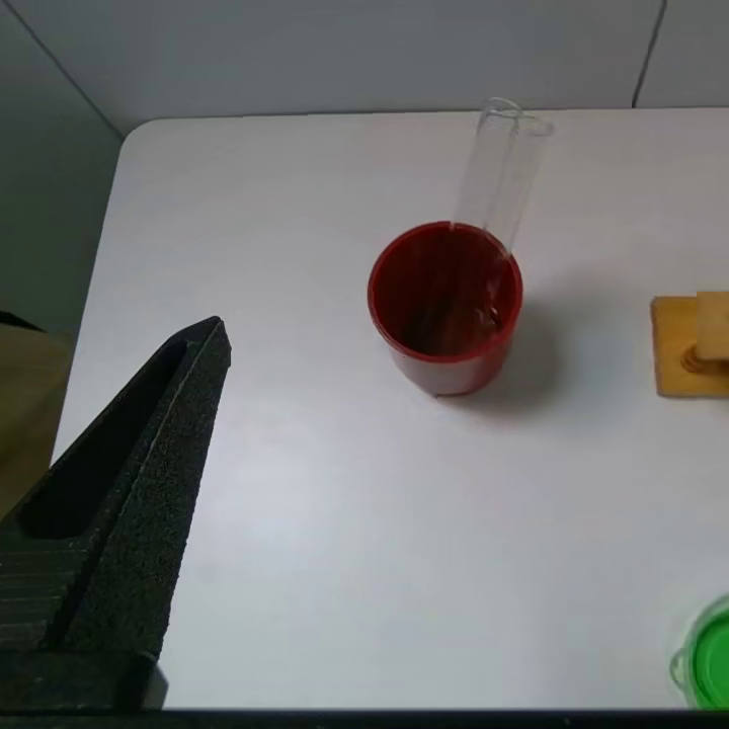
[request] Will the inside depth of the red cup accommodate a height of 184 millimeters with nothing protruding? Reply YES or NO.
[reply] NO
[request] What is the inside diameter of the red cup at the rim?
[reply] 77 millimeters
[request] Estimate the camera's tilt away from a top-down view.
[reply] 21°
